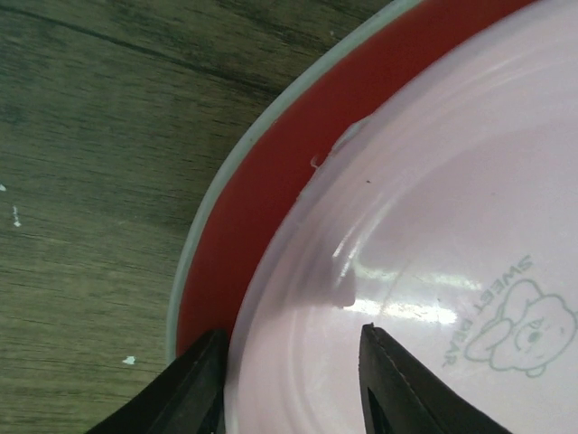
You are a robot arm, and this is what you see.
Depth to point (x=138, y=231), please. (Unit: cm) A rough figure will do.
12 centimeters
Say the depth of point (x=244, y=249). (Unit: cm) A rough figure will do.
8 centimeters
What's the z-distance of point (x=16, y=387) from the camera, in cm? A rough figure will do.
14 centimeters
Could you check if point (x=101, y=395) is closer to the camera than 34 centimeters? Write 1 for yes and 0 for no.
1
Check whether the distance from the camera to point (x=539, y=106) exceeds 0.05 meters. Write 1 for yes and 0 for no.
1
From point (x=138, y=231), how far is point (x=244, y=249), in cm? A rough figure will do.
6 centimeters
